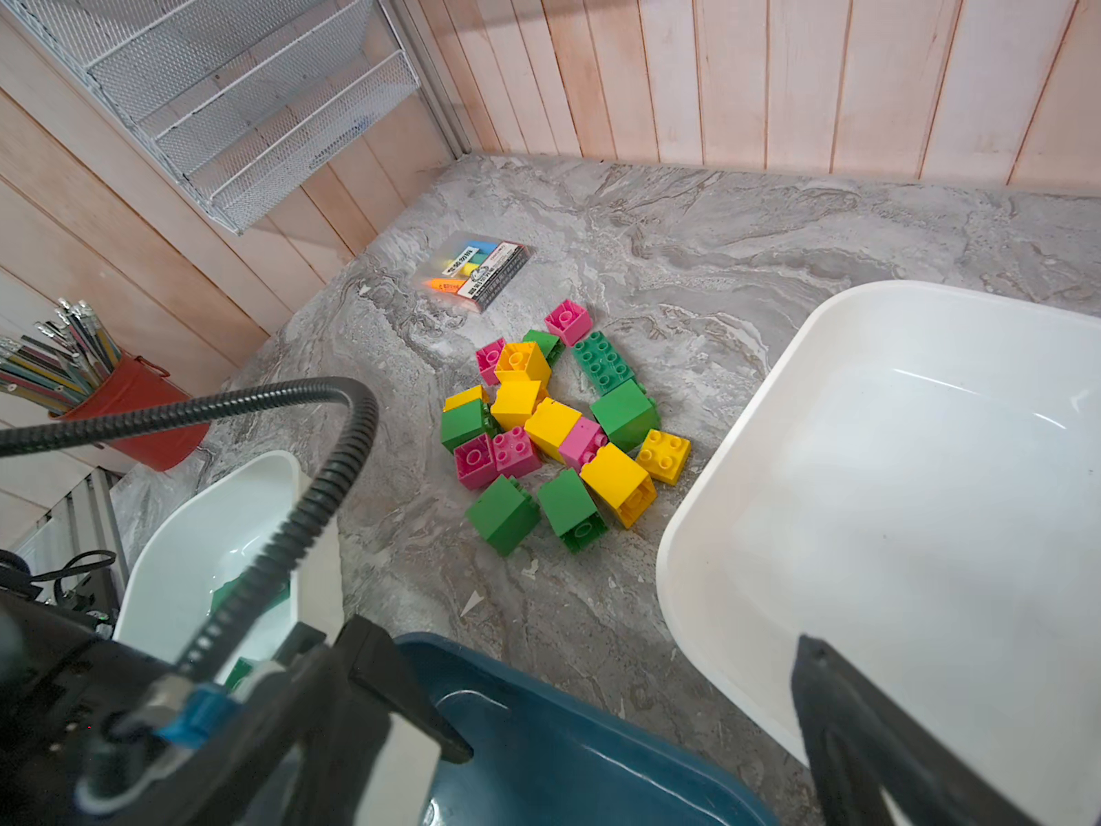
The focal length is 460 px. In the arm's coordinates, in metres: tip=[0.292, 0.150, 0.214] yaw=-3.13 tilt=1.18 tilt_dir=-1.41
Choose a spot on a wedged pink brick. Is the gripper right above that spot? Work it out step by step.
Wedged pink brick: pixel (477, 471)
Going straight down, the gripper lands at: (670, 738)
Error right in the image ≈ -0.134 m
Error up in the image ≈ 0.176 m
Image right, in the arm's axes = (cos(yaw), sin(yaw)) = (cos(-3.13), sin(-3.13)) = (-1.000, -0.012)
Image up, in the arm's axes = (-sin(yaw), cos(yaw)) = (0.012, -1.000)
Move = error right × image right + error up × image up = -0.134 × (-1.000, -0.012) + 0.176 × (0.012, -1.000) = (0.136, -0.174) m
Goal = tip + move = (0.292, 0.150) + (0.136, -0.174) = (0.428, -0.024) m
Length of the move = √(0.136² + (-0.174)²) = 0.221 m
Lined up (within 0.02 m)? 0.221 ≥ 0.02, so no
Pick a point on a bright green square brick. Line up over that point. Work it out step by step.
Bright green square brick: pixel (505, 511)
Going straight down, the gripper lands at: (670, 738)
Error right in the image ≈ -0.103 m
Error up in the image ≈ 0.133 m
Image right, in the arm's axes = (cos(yaw), sin(yaw)) = (cos(-3.13), sin(-3.13)) = (-1.000, -0.012)
Image up, in the arm's axes = (-sin(yaw), cos(yaw)) = (0.012, -1.000)
Move = error right × image right + error up × image up = -0.103 × (-1.000, -0.012) + 0.133 × (0.012, -1.000) = (0.105, -0.132) m
Goal = tip + move = (0.292, 0.150) + (0.105, -0.132) = (0.397, 0.018) m
Length of the move = √(0.105² + (-0.132)²) = 0.169 m
Lined up before the move (within 0.02 m)? 0.169 ≥ 0.02, so no
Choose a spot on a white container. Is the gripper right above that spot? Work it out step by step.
White container: pixel (941, 506)
Going straight down, the gripper lands at: (670, 738)
Error right in the image ≈ 0.158 m
Error up in the image ≈ 0.100 m
Image right, in the arm's axes = (cos(yaw), sin(yaw)) = (cos(-3.13), sin(-3.13)) = (-1.000, -0.012)
Image up, in the arm's axes = (-sin(yaw), cos(yaw)) = (0.012, -1.000)
Move = error right × image right + error up × image up = 0.158 × (-1.000, -0.012) + 0.100 × (0.012, -1.000) = (-0.157, -0.102) m
Goal = tip + move = (0.292, 0.150) + (-0.157, -0.102) = (0.135, 0.048) m
Length of the move = √((-0.157)² + (-0.102)²) = 0.187 m
Lined up (within 0.02 m)? 0.187 ≥ 0.02, so no
